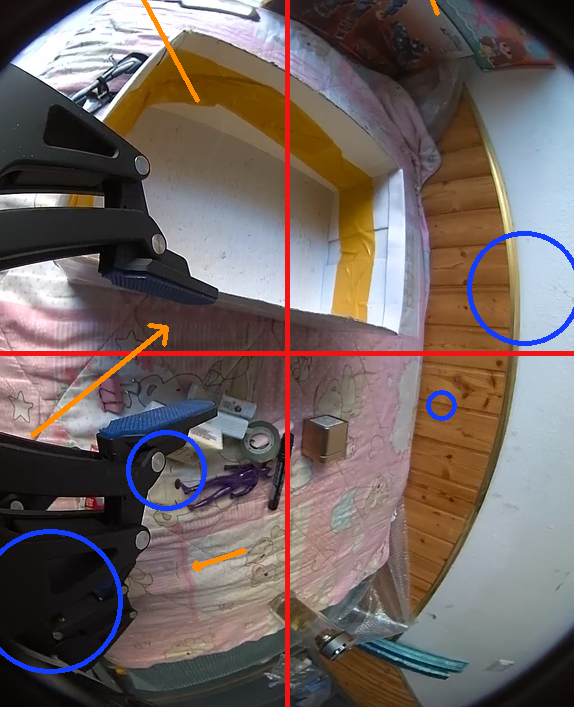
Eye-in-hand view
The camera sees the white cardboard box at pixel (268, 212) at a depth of 299 mm.
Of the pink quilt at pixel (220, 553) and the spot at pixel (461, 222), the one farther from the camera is the spot at pixel (461, 222).
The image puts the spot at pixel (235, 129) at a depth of 244 mm.
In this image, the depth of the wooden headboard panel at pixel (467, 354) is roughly 502 mm.
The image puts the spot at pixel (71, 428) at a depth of 190 mm.
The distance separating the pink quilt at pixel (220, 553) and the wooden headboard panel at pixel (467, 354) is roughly 603 mm.
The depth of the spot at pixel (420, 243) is 548 mm.
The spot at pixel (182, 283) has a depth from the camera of 85 mm.
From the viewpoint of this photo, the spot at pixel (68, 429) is 188 mm away.
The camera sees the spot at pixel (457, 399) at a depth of 520 mm.
